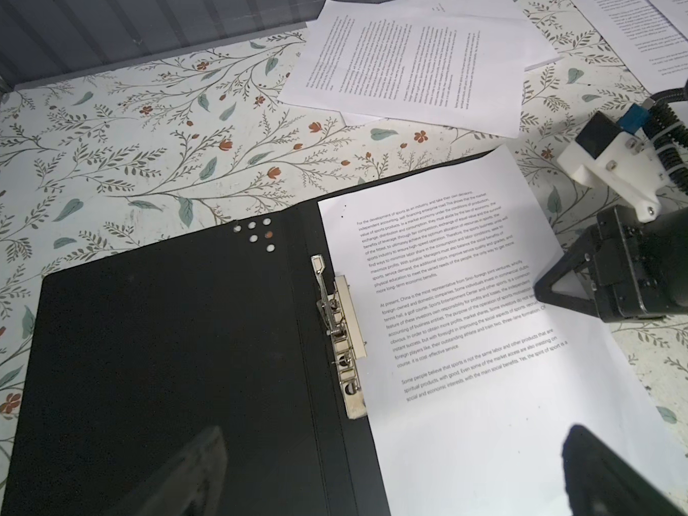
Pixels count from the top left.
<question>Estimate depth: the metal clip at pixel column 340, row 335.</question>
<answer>30.0 cm</answer>
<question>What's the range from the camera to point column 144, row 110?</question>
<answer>46.8 cm</answer>
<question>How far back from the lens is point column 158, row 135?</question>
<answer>44.6 cm</answer>
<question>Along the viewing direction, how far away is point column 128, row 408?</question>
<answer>31.1 cm</answer>
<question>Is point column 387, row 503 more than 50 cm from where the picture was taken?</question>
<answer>no</answer>
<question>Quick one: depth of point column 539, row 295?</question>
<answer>28.2 cm</answer>
